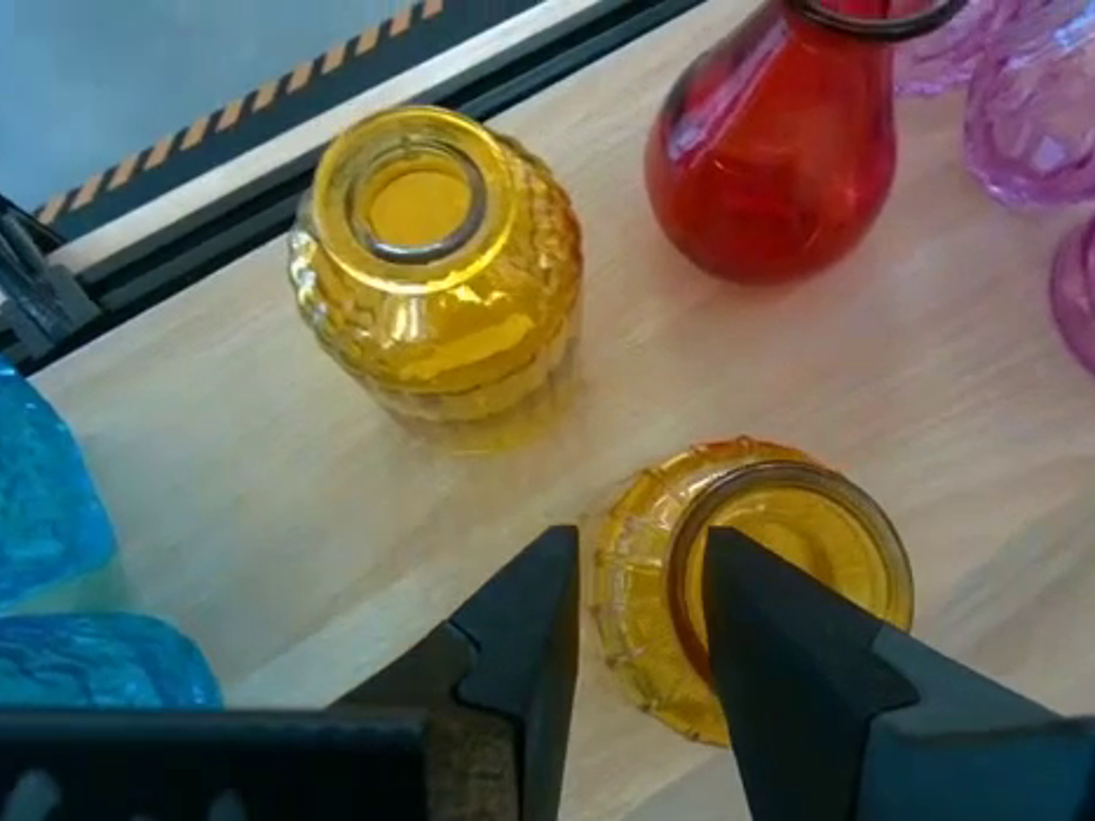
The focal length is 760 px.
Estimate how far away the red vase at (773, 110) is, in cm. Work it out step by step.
Actual size ≈ 5.8 cm
Endpoints: (685, 75), (893, 159)
Size in pixels = sqrt((893 - 685)^2 + (159 - 75)^2) = 224 px
Distance = focal length * actual size / size in pixels = 760 * 5.8 / 224 = 19.7 cm
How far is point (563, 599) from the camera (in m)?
0.081
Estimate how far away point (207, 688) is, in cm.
19.9
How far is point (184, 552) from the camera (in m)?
0.213
